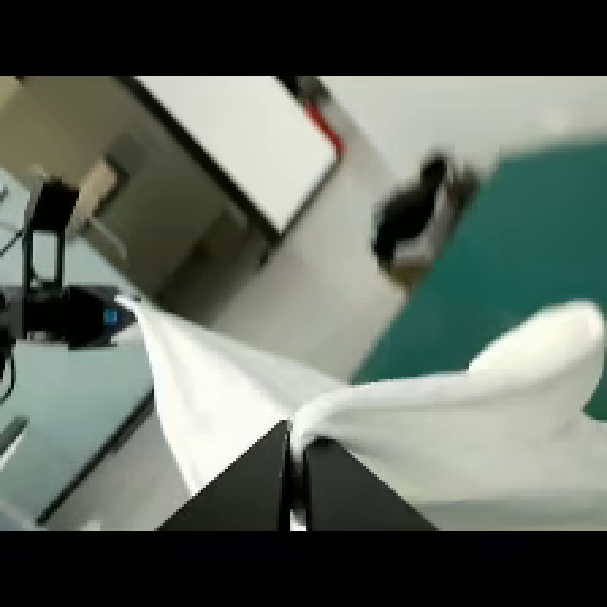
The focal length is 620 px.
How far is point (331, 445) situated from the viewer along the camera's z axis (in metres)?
0.144

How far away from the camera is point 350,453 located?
0.454ft

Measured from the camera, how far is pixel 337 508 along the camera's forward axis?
11.4 centimetres

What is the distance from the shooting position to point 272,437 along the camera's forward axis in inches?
5.97

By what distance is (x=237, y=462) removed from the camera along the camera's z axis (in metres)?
0.136
